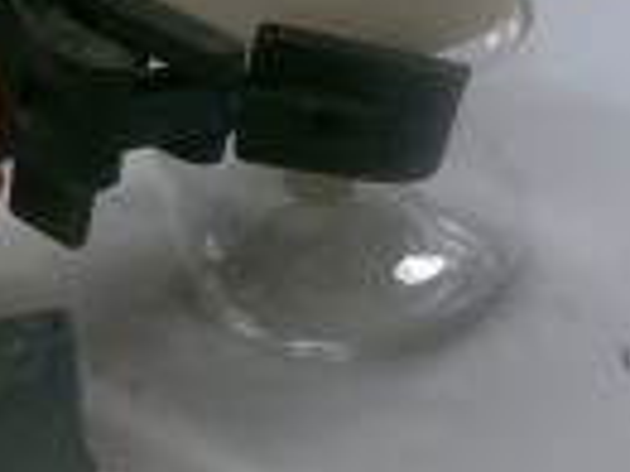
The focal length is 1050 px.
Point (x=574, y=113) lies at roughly 32.0 cm from the camera.
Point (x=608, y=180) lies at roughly 28.4 cm from the camera.
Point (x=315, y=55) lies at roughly 17.5 cm from the camera.
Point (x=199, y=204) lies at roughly 22.2 cm from the camera.
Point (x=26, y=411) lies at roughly 8.2 cm from the camera.
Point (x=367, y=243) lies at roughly 21.5 cm from the camera.
